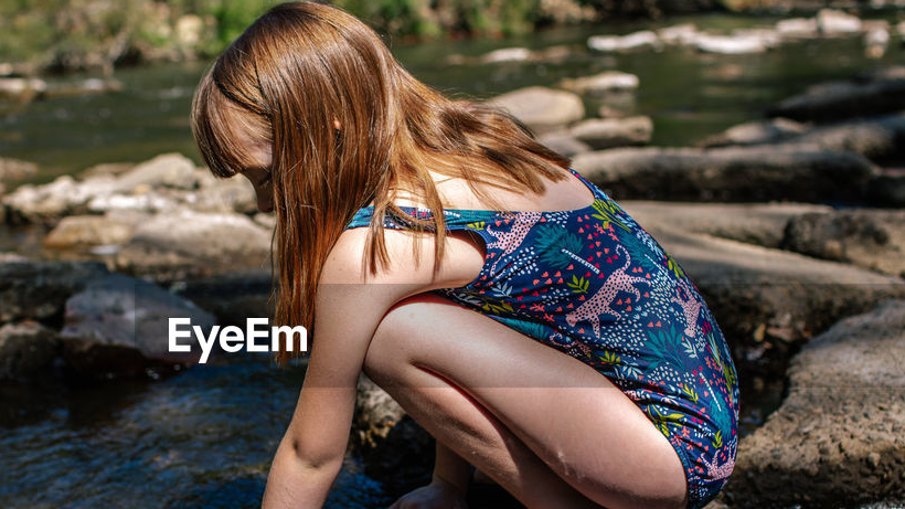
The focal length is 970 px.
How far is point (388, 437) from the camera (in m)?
2.60
